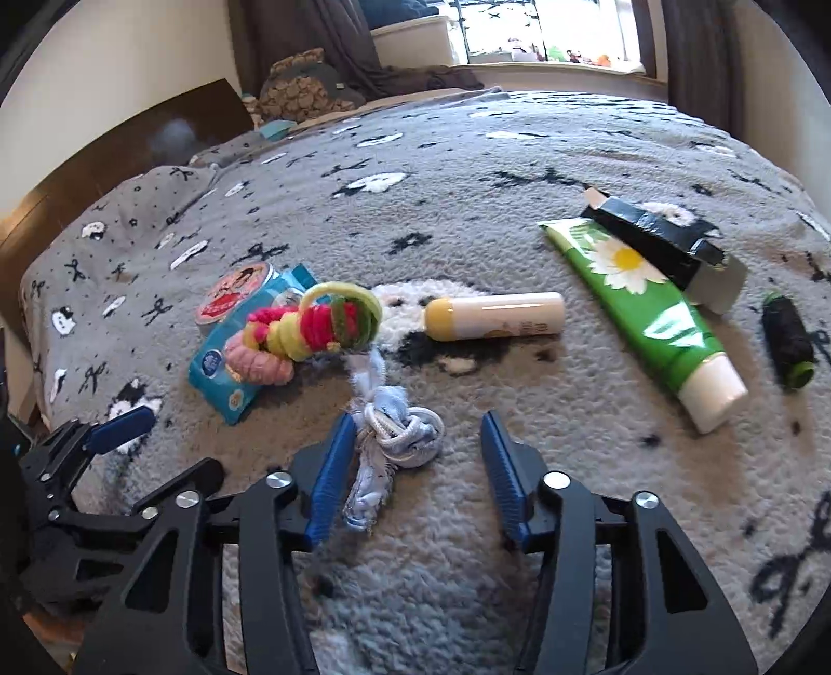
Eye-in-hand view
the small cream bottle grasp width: 1.9 cm
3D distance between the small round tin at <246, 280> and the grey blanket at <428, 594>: 20.4 cm
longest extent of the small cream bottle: 6.6 cm
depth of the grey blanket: 8.1 cm
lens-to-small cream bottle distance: 13.9 cm
